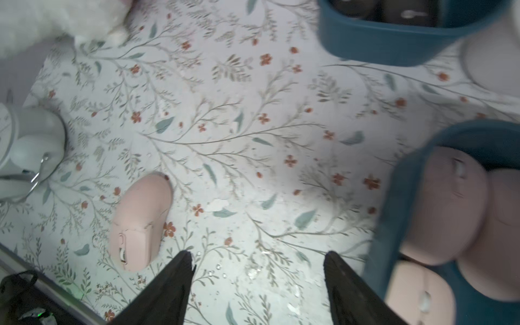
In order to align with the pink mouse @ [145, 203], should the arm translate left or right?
left
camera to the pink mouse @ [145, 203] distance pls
21.9 centimeters
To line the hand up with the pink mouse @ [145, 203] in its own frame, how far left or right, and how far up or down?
13.7 centimeters left, 5.4 centimeters down
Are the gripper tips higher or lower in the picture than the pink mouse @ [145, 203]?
lower
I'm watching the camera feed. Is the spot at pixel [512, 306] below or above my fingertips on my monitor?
below
